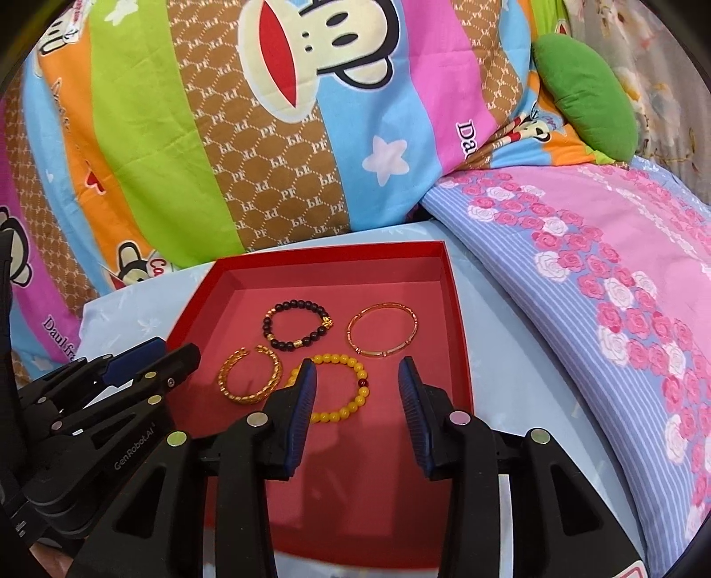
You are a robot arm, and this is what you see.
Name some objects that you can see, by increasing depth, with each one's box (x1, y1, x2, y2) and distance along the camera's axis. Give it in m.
1. red box: [168, 242, 473, 569]; 0.143 m
2. yellow bead bracelet: [286, 353, 370, 423]; 0.183 m
3. gold twisted bangle: [217, 345, 283, 405]; 0.202 m
4. black bead bracelet: [263, 299, 333, 351]; 0.239 m

